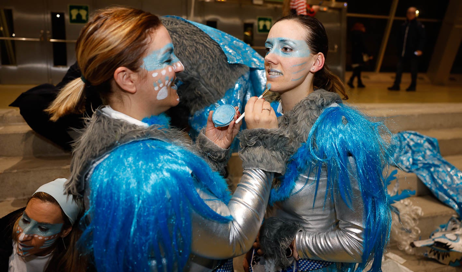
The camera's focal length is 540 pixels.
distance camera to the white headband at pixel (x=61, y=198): 169.9 cm.
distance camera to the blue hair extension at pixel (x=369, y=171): 144.3 cm.
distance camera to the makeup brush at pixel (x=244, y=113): 150.3 cm.
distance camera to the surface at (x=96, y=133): 129.7 cm.
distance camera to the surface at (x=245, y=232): 131.6 cm.
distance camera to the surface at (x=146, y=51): 132.6 cm.
